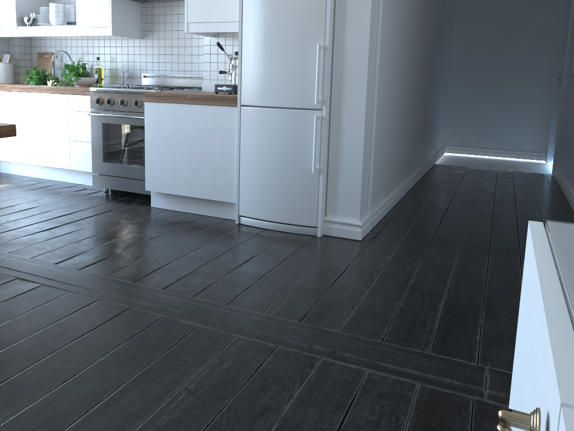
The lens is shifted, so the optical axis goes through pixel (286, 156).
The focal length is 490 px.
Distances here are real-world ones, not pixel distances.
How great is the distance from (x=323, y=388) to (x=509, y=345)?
2.63 feet

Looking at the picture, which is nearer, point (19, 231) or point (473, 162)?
point (19, 231)

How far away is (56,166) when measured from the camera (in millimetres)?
4520

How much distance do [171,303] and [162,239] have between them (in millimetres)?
914

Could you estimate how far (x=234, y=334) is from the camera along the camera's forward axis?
192 centimetres

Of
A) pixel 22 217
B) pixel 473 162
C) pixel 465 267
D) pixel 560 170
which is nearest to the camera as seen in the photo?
pixel 465 267

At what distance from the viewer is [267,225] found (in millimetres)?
3304

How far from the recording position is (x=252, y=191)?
3322mm

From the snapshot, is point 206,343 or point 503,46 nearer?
point 206,343

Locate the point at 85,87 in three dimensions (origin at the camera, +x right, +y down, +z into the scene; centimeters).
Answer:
(-185, -63, 452)

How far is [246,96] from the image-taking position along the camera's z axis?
3260 mm

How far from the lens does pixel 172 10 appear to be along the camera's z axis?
441cm

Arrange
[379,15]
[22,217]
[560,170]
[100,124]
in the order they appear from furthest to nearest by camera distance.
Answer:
[560,170] > [100,124] > [22,217] > [379,15]

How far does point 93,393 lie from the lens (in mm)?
1535

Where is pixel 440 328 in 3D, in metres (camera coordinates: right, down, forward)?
(0.63, 0.70, 2.03)

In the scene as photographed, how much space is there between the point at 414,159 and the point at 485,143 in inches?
112

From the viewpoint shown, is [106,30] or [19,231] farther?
[106,30]

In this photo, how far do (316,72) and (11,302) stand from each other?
1.99 meters

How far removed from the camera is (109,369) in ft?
5.46

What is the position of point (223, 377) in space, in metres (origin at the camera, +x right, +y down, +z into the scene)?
(-0.21, 0.73, 1.64)

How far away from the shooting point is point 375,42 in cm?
312

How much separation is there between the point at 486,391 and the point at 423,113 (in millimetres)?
3922

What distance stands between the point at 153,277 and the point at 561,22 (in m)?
6.24
